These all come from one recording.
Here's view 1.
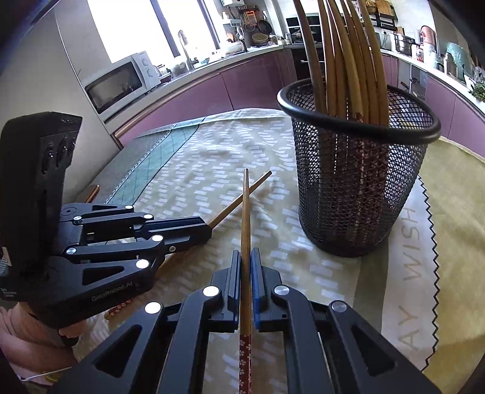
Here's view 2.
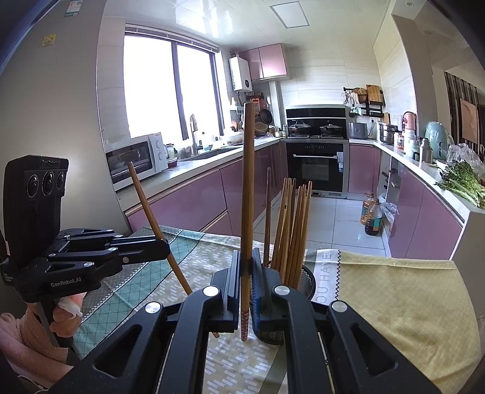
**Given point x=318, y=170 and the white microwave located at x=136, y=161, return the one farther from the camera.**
point x=318, y=170

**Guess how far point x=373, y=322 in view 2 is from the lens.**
approximately 194mm

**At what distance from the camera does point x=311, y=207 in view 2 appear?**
approximately 2114mm

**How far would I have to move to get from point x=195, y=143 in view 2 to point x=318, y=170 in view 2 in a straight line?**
approximately 1538mm

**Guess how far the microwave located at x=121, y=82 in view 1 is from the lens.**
approximately 575mm

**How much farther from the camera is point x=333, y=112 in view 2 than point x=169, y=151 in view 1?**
1806mm

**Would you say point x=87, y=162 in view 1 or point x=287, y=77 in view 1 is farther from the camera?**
point x=287, y=77 in view 1

